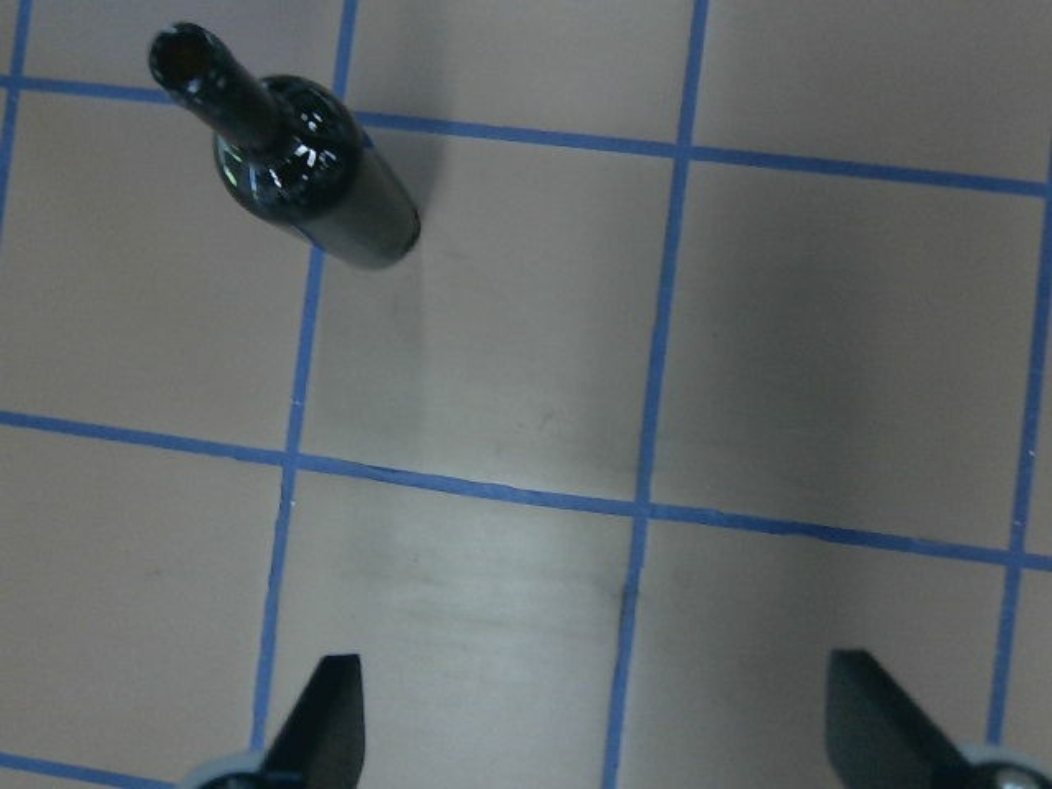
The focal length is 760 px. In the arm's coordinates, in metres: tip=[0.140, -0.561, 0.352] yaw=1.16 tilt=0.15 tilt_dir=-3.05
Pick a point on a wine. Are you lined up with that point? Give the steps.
Wine: at (298, 163)
Where the gripper would land: (589, 497)
Gap right in the picture ≈ -0.132 m
Gap up in the picture ≈ 0.172 m
Picture right, in the arm's axes = (cos(yaw), sin(yaw)) = (cos(1.16), sin(1.16)) = (0.399, 0.917)
Picture up, in the arm's axes = (-sin(yaw), cos(yaw)) = (-0.917, 0.399)
Move = gap right * picture right + gap up * picture up = -0.132 * (0.399, 0.917) + 0.172 * (-0.917, 0.399) = (-0.210, -0.052) m
Target = tip + move = (0.140, -0.561) + (-0.210, -0.052) = (-0.070, -0.613) m
Distance to move = sqrt((-0.210)^2 + (-0.052)^2) = 0.216 m
Lined up (within 0.02 m)? 0.216 >= 0.02, so no
